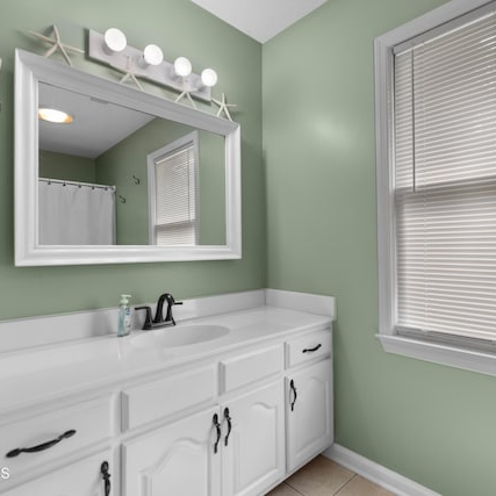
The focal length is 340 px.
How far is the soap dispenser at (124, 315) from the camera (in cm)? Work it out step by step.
Edge pixels: (126, 294), (123, 336)
Real size ≈ 19.2 cm
Size in pixels = sqrt((126 - 123)^2 + (336 - 294)^2) = 42 px
Depth = focal length * real size / size in pixels = 340 * 19.2 / 42 = 155.4 cm
